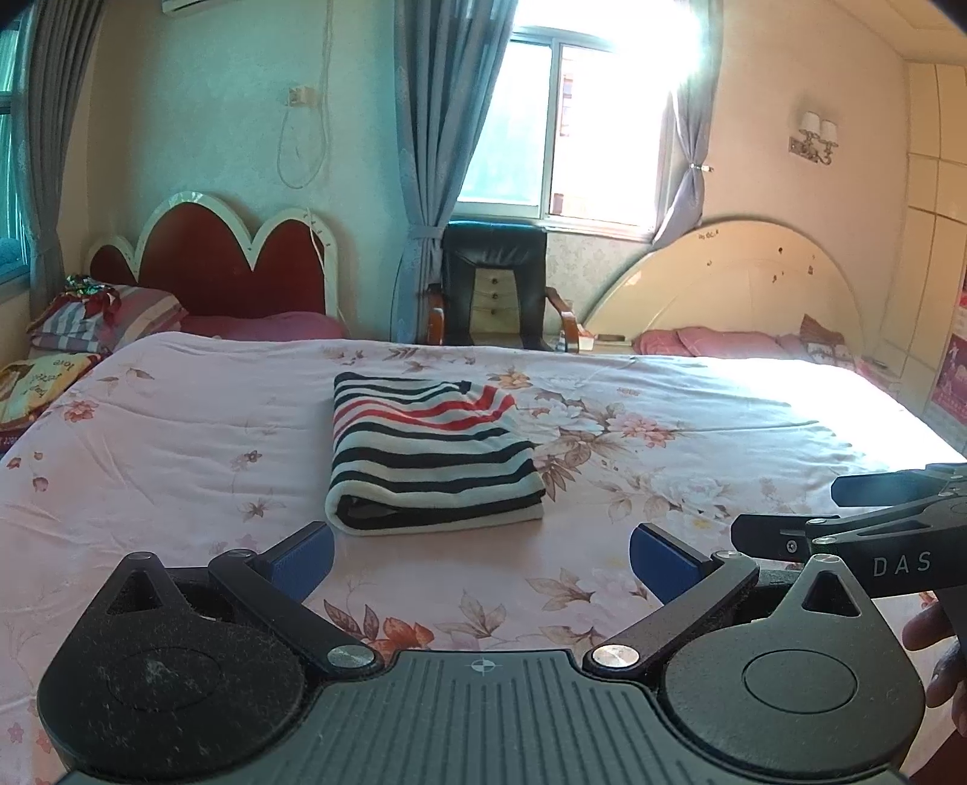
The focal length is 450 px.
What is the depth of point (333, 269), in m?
1.822
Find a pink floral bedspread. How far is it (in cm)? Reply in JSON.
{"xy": [182, 435], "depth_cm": 51.3}
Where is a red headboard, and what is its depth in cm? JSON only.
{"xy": [230, 260], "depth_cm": 172.7}
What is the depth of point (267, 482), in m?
0.464
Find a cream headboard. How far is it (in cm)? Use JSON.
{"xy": [738, 284], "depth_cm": 199.1}
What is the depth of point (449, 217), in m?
1.722
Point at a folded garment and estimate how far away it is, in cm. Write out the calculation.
Location: (433, 459)
Endpoints: (332, 451), (535, 465)
Size in pixels = sqrt((535 - 332)^2 + (465 - 451)^2) = 203 px
Real size: about 20.7 cm
Distance from the camera = focal length * real size / size in pixels = 450 * 20.7 / 203 = 45.9 cm
